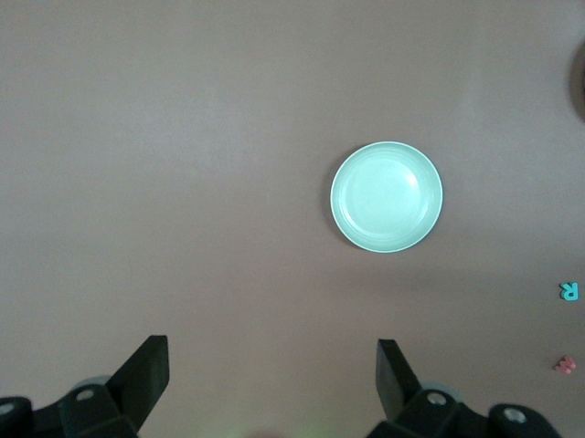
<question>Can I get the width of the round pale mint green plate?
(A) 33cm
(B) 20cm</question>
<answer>(B)</answer>
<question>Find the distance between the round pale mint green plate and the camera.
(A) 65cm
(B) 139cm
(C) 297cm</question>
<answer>(A)</answer>
